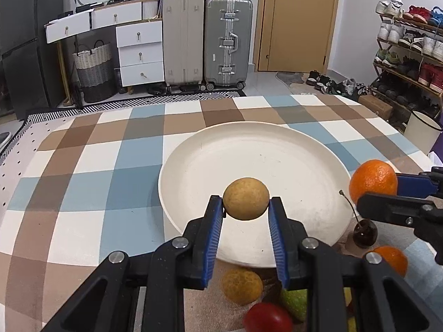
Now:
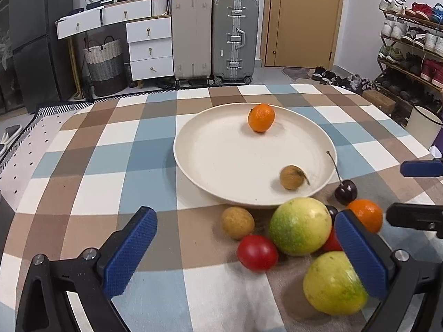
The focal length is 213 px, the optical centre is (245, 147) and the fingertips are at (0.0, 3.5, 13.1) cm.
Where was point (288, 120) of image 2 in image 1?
[294, 142]
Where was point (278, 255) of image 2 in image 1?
[293, 323]
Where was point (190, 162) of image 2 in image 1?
[179, 201]
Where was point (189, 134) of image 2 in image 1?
[178, 163]
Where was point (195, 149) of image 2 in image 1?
[185, 182]
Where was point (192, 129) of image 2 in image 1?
[181, 156]
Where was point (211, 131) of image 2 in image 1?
[204, 156]
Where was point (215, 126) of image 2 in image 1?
[208, 151]
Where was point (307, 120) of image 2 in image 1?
[314, 141]
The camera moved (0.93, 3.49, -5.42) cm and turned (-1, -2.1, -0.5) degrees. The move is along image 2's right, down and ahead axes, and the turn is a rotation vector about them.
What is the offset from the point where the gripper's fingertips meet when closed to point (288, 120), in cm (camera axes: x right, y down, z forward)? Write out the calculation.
Match in image 1: (294, 142)
Lens distortion: small
Without the rotation = (294, 142) rotated by (1, 2.1, 0.5) degrees = (302, 139)
Parallax in y = 139 - 120 = 19 px
Pixels from centre = 139 - 147 = -8 px
Depth = (focal length · move down - pixels from centre · move ahead) / parallax = (213 · 3.49 - (-8) · (-5.42)) / 19 = (743.37 - 43.36) / 19 = 700.01 / 19 = 36.8 cm
Right of the camera ≈ 7.7 cm
Down from the camera ≈ -4.8 cm
From the fingertips = (right, down, depth) - fingertips = (7.7, -4.8, 36.8) - (0.0, 3.5, 13.1) = (7.7, -8.3, 23.7) cm
If I closed now, would that point be between the fingertips? no
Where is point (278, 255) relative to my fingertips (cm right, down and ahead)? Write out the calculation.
Match in image 1: (293, 323)
Lens distortion: too large to triangulate
Depth by eye ≈ 19.0 cm
Right of the camera ≈ 3.3 cm
Down from the camera ≈ 10.7 cm
From the fingertips = (right, down, depth) - fingertips = (3.3, 10.7, 19.0) - (0.0, 3.5, 13.1) = (3.3, 7.2, 5.9) cm
If I closed now, would that point be between the fingertips? no
